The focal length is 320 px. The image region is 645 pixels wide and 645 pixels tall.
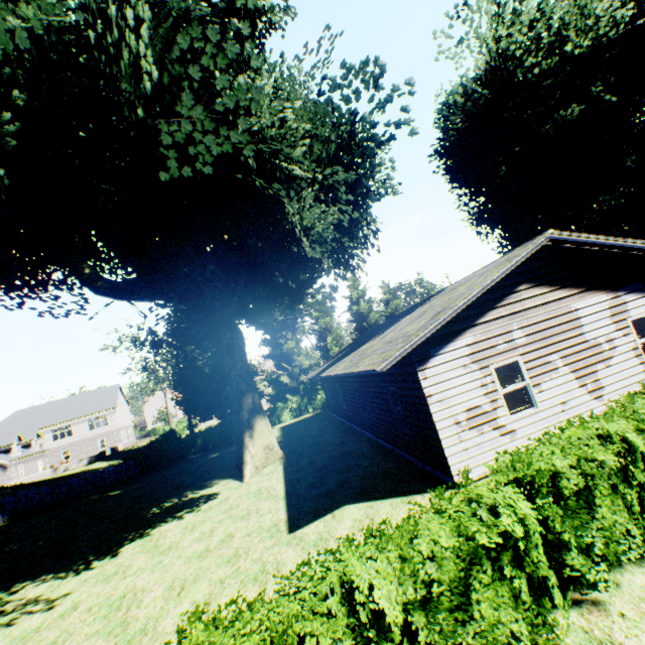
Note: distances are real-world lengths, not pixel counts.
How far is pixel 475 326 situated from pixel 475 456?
3538 millimetres

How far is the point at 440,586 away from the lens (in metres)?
3.64

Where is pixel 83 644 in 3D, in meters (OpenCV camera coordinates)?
(-4.99, 6.71, 6.72)

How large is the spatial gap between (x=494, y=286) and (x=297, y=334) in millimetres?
27348

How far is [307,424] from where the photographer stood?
25844 mm

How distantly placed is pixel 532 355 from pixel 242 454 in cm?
1360

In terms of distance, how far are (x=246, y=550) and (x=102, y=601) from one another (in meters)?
3.78

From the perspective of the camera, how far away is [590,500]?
180 inches

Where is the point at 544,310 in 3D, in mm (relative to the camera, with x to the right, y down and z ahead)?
(6675, -348, 9688)

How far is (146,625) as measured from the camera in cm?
670

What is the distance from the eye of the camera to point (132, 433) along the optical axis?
62.4 m

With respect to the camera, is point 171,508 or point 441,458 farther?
point 171,508

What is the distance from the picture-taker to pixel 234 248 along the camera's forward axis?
15.9m

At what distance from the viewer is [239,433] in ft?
55.5

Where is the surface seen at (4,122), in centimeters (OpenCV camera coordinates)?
(-860, -541, 873)

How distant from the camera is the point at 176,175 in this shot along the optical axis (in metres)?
8.05

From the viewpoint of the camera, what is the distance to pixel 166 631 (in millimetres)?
6320

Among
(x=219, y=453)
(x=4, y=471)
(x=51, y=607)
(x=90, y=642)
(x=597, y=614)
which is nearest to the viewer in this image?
(x=597, y=614)

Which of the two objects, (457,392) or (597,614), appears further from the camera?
(457,392)

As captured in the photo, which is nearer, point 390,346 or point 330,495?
point 390,346

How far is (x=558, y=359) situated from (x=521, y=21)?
16.0 metres

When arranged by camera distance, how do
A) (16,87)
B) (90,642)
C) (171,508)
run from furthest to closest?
(171,508)
(16,87)
(90,642)

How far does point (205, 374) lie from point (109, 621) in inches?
1173
